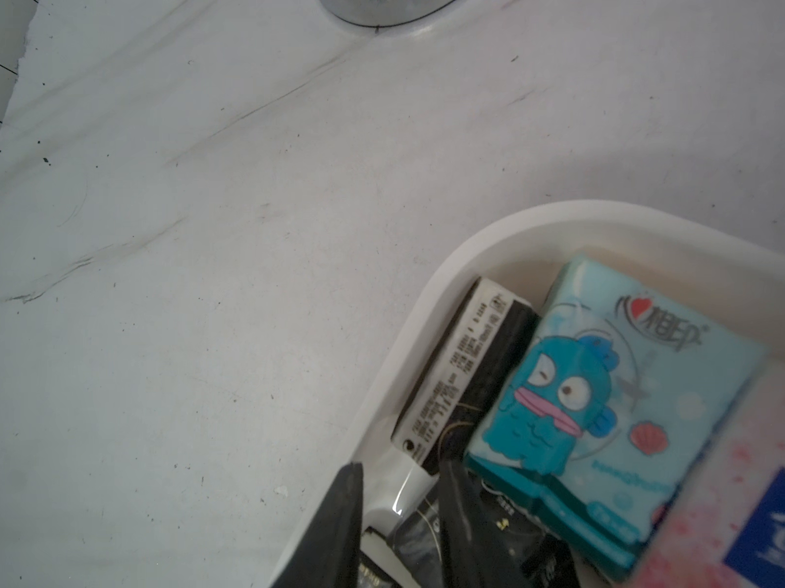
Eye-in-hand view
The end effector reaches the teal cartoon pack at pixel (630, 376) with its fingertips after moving 6.4 centimetres right, 2.7 centimetres up and 1.2 centimetres forward.
